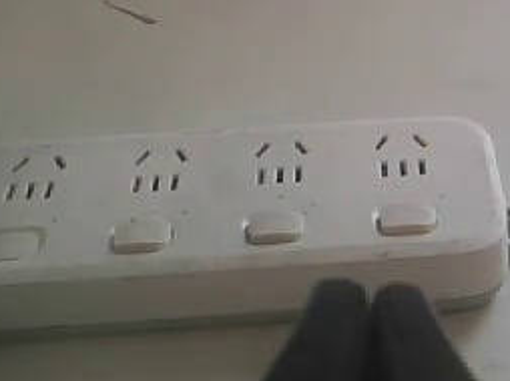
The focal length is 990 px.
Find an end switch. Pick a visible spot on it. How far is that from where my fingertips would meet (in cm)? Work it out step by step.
Where the fingertips would meet: pixel (365, 344), depth ≈ 12.0 cm
End switch: pixel (408, 219), depth ≈ 28.9 cm
Ahead = object depth - fingertip depth = 28.9 - 12.0 = 16.9 cm
Right of the fingertips ≈ 1.2 cm
Down from the fingertips ≈ 0.9 cm
Straight-line distance = sqrt(ahead^2 + right^2 + down^2) = sqrt(16.9^2 + 1.2^2 + 0.9^2) = 17.0 cm
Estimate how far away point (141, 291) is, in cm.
28.7
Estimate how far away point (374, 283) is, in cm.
28.7
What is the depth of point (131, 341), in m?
0.296
